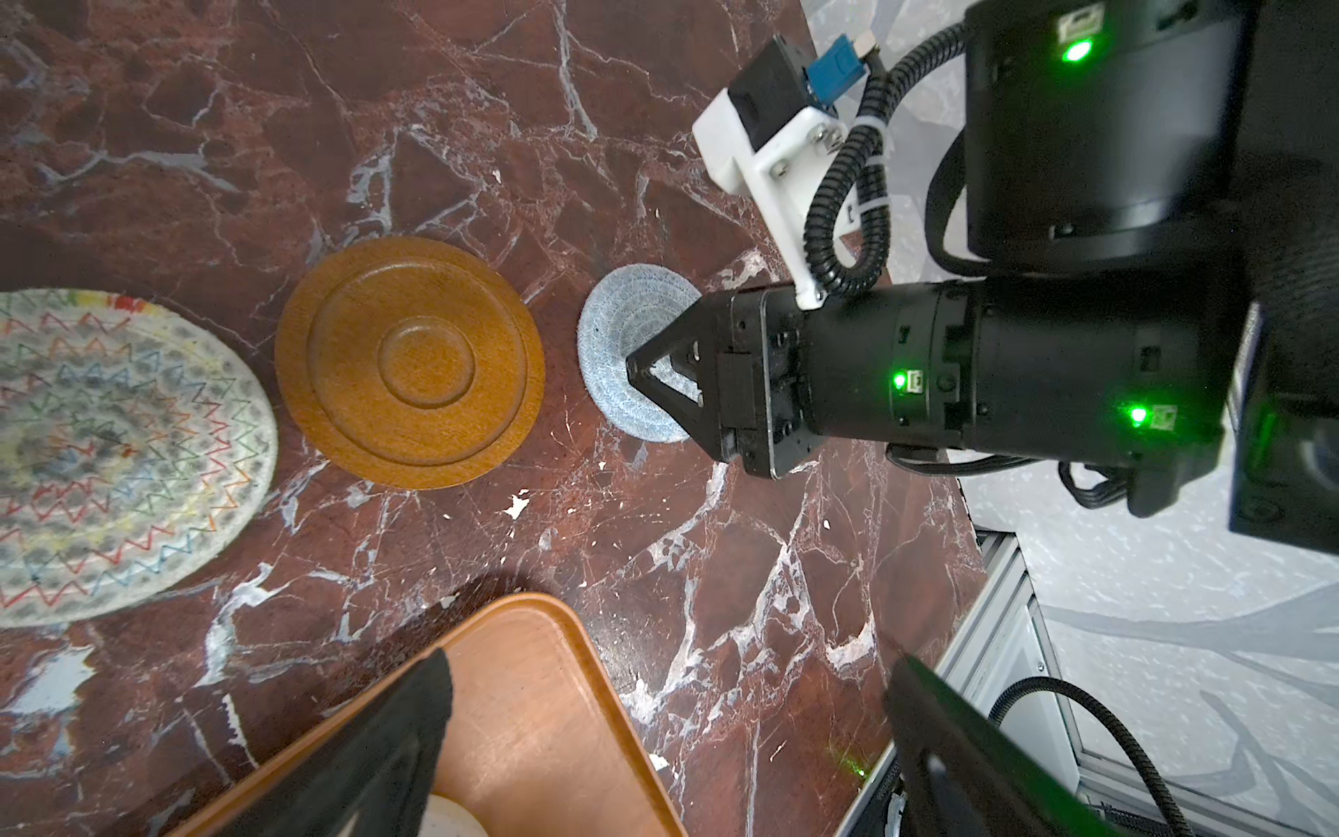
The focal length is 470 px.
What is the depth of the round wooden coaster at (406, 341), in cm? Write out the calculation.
True span ~ 10.7 cm
Edges: (376, 481), (444, 244)
Span in pixels = sqrt((444 - 376)**2 + (481 - 244)**2) = 247 px
Depth = focal length * true span / span in pixels = 470 * 10.7 / 247 = 20.4 cm
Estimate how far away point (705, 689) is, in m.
0.292
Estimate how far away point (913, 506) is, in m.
0.438
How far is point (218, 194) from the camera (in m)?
0.190
